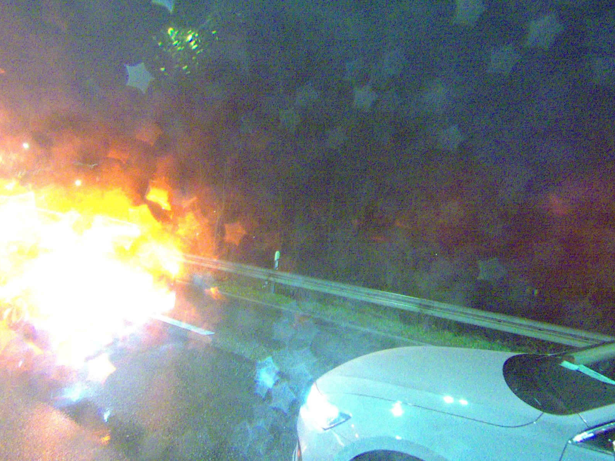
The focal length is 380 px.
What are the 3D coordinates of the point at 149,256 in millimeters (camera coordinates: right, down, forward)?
(-2014, 322, 4750)

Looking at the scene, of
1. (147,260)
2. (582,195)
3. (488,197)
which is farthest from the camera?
(488,197)

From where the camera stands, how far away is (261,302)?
9409 mm

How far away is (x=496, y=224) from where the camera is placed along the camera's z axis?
24.6m

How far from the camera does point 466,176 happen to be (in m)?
14.3

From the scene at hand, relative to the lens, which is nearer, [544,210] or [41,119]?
[544,210]

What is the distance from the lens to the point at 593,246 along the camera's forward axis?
1223cm

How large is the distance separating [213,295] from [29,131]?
42.0 metres

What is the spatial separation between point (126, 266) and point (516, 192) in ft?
80.4

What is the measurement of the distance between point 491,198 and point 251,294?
2235 centimetres

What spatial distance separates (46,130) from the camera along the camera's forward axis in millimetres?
32488

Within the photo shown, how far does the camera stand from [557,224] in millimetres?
13758

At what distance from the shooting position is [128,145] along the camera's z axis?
121 feet

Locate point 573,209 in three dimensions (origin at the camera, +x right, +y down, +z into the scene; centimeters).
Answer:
(929, -71, 1363)

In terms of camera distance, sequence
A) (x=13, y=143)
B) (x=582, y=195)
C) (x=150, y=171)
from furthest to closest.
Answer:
1. (x=13, y=143)
2. (x=150, y=171)
3. (x=582, y=195)

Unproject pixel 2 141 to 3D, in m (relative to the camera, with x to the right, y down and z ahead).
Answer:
(-25.97, -7.31, 31.57)

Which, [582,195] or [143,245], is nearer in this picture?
[143,245]

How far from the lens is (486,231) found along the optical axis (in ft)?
81.0

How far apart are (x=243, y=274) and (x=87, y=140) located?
3017cm

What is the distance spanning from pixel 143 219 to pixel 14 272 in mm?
14956

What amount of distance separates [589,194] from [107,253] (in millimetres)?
15046

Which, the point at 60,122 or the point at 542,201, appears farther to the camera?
the point at 60,122

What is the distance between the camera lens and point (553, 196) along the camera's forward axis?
13.9m
